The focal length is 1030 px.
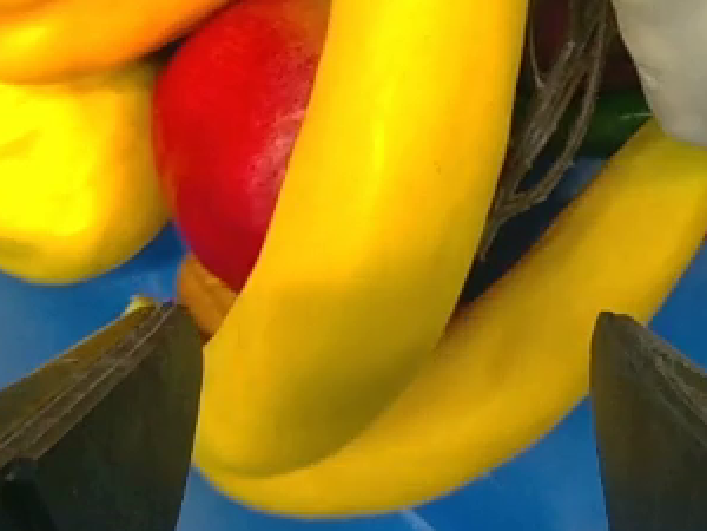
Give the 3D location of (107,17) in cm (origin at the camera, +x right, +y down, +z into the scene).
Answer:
(-5.0, -5.1, 21.0)

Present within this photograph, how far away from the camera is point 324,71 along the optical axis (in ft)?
0.593

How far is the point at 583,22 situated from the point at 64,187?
5.04 inches

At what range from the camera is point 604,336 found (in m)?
0.137

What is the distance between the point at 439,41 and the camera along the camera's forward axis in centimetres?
17.2

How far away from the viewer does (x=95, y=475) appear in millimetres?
111

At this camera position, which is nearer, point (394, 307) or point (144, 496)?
point (144, 496)

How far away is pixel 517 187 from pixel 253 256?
0.058 m

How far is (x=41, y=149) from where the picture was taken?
0.242 meters

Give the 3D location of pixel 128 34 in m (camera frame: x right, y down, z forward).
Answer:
(-0.047, -0.049, 0.215)

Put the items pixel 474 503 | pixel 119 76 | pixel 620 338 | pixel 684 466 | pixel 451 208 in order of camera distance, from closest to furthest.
pixel 684 466, pixel 620 338, pixel 451 208, pixel 119 76, pixel 474 503

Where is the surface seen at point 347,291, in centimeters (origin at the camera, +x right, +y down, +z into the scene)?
(-0.1, 0.4, 18.0)

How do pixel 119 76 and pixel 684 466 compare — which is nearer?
pixel 684 466

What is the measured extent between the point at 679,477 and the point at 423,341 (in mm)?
97

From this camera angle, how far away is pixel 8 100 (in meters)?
0.237

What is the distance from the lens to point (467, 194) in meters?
0.179

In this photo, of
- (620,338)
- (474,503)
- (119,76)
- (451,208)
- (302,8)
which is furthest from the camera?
(474,503)

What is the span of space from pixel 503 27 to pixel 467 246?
40mm

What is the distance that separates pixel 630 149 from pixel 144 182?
0.117m

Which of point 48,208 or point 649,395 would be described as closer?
point 649,395

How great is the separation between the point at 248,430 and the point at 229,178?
51mm

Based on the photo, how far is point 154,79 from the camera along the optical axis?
247mm

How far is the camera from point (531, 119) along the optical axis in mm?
191
